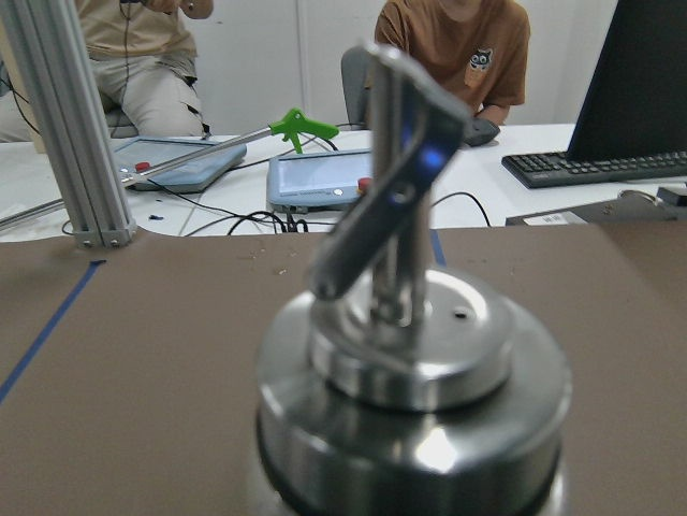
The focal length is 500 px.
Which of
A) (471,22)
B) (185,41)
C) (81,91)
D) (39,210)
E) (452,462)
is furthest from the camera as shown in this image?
(185,41)

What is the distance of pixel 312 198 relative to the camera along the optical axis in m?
0.880

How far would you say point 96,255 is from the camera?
58.6cm

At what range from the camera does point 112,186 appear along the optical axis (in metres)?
0.562

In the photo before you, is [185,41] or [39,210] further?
[185,41]

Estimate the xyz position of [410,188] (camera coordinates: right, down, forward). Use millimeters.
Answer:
(22, -22, 163)

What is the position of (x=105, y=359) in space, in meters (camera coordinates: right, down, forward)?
(-0.215, 0.093, 0.446)

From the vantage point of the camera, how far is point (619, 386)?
15.84 inches

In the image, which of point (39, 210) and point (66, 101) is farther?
point (39, 210)

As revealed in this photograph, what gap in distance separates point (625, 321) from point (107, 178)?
21.93 inches

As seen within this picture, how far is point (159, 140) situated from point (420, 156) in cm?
112.9

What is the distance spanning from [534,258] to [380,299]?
0.427 meters

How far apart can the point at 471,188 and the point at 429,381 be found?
83.2 cm

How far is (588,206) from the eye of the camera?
29.38 inches

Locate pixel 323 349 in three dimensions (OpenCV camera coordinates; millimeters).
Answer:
(-8, 35, 187)

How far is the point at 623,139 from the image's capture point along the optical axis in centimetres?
69.1

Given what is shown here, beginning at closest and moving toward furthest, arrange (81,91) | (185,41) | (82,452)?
(82,452) < (81,91) < (185,41)

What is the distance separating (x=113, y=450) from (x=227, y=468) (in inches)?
3.50

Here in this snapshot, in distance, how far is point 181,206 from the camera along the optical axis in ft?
3.054

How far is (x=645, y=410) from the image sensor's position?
38.2 cm

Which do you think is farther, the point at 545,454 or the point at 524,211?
the point at 524,211

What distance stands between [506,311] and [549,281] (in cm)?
36.6

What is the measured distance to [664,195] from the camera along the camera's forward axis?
0.840 metres
